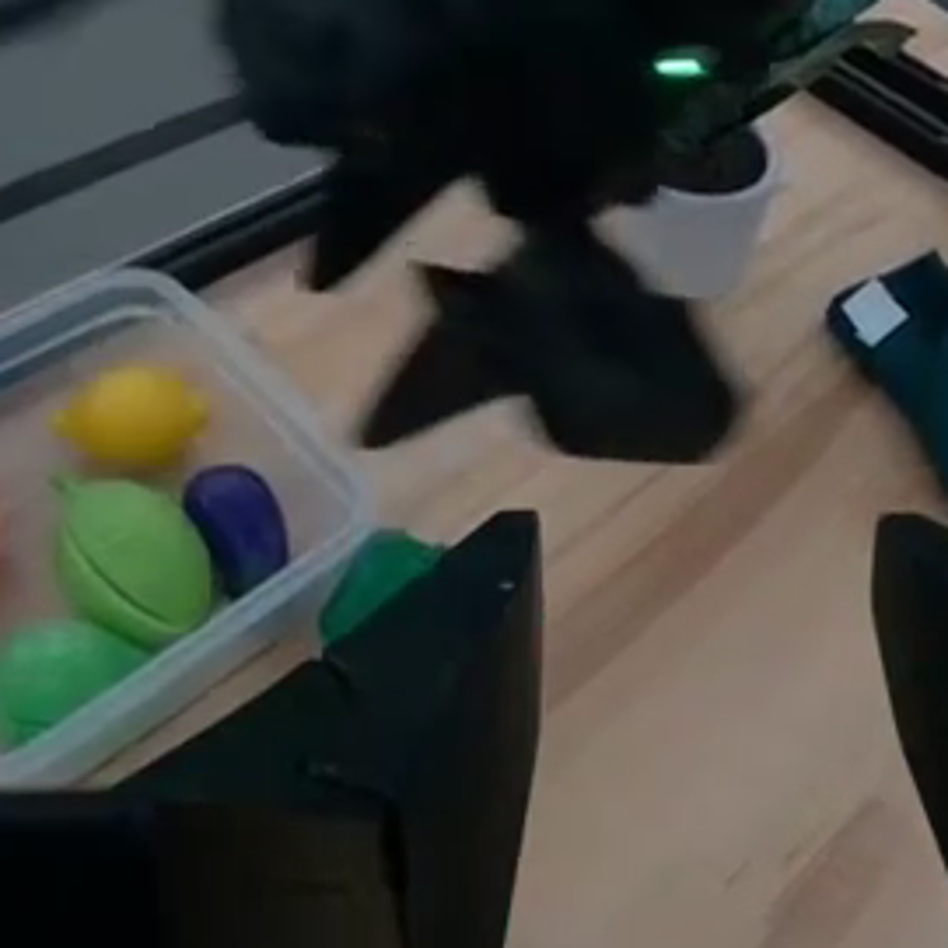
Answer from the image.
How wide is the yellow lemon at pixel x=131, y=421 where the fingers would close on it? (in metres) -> 0.047
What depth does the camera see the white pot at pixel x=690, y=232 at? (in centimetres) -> 58.0
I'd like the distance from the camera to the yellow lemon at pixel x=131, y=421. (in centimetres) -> 46.5
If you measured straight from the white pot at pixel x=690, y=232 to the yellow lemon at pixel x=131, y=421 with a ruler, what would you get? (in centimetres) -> 28.0
